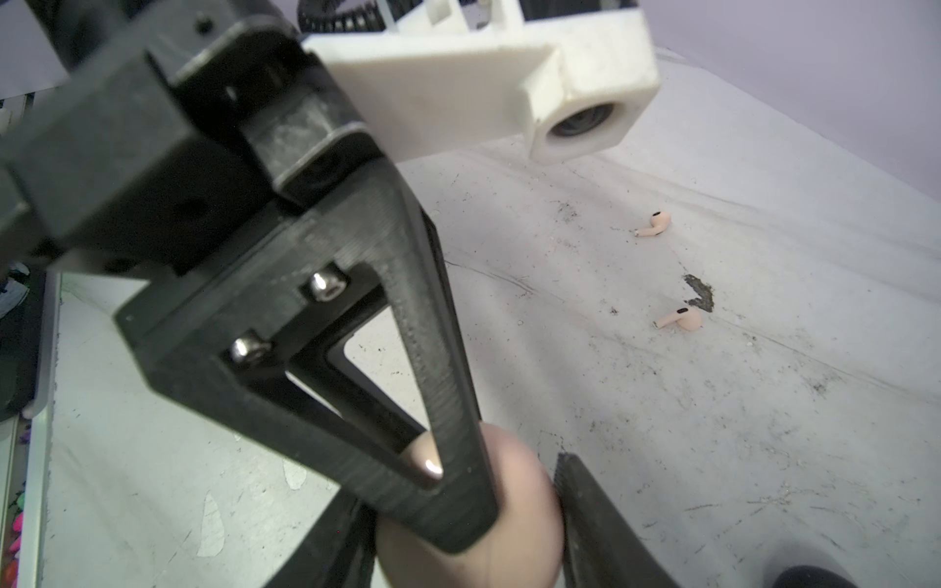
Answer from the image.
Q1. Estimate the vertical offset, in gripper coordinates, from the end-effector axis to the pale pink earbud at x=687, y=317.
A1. The gripper should go 0.036 meters down.

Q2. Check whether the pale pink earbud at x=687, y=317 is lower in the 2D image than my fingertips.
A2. No.

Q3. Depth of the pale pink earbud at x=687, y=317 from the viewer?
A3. Close to 0.236 meters.

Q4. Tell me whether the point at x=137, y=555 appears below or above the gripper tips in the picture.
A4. In the picture, the point at x=137, y=555 is below the gripper tips.

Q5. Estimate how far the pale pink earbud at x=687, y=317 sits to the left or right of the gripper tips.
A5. Probably 0.159 meters right.

